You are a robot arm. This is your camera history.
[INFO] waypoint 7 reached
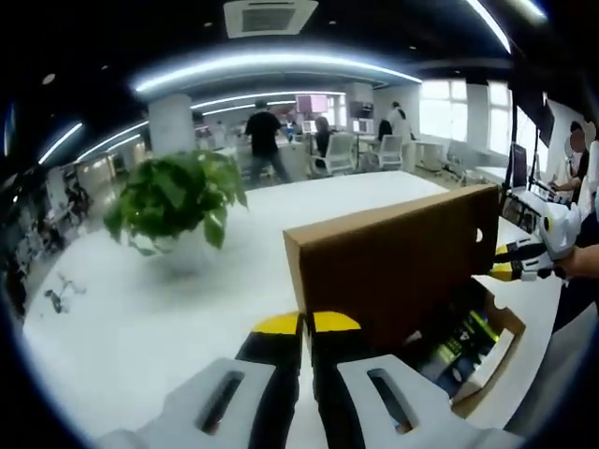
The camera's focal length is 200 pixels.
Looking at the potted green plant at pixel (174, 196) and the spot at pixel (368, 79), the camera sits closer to the potted green plant at pixel (174, 196).
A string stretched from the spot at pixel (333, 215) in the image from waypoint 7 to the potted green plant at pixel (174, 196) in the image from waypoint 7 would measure 50.1 cm.
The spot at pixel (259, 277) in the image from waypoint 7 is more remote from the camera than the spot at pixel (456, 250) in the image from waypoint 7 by 22.3 cm.
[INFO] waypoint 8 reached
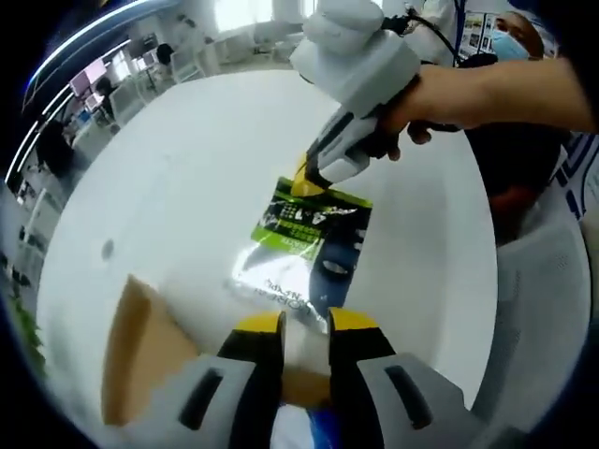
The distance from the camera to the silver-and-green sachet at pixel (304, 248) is 21.0 cm.
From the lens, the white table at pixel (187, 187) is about 26.6 cm away.
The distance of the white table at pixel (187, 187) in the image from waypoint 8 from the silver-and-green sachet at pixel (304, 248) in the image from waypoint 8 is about 20.8 cm.
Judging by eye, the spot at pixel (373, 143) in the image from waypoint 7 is 311.8 cm from the camera.
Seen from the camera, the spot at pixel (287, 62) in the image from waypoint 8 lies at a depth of 174.9 cm.
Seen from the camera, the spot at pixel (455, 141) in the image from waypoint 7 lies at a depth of 342.9 cm.
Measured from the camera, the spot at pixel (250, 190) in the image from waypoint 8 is 25.6 cm away.
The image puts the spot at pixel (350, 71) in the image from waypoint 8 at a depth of 8.8 cm.
